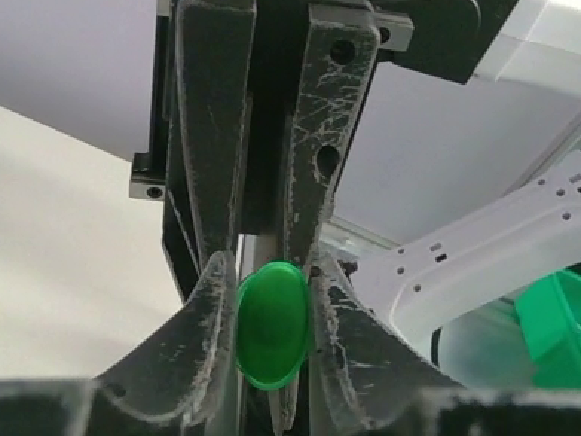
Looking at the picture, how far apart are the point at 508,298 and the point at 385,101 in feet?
1.179

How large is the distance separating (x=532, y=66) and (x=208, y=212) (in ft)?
0.678

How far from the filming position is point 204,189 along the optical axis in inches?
7.37

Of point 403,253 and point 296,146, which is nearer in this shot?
point 296,146

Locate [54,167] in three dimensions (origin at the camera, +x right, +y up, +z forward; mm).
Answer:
(-236, 51, 633)

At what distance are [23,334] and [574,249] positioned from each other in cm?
40.2

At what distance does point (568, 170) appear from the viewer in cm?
43.7

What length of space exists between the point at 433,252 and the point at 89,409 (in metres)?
0.430

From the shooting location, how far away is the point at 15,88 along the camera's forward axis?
0.705m

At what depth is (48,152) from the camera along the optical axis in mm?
644

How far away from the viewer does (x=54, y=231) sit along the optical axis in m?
0.574

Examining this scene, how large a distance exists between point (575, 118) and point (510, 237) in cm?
38.7

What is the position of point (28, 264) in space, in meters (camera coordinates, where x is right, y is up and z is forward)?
(-0.220, -0.038, 0.536)

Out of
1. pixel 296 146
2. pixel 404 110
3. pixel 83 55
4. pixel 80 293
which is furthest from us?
pixel 404 110

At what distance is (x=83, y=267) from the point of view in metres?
0.565

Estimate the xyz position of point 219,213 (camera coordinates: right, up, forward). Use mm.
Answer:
(-21, 1, 188)

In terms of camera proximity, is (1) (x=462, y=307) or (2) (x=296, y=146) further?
(1) (x=462, y=307)

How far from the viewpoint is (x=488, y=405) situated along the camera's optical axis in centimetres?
3.4

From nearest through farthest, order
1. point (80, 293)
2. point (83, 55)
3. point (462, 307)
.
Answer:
point (462, 307) → point (80, 293) → point (83, 55)

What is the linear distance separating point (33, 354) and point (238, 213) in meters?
0.355

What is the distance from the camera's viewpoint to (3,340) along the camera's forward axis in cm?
47.8

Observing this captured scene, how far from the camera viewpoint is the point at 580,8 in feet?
0.982

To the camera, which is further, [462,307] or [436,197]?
[436,197]
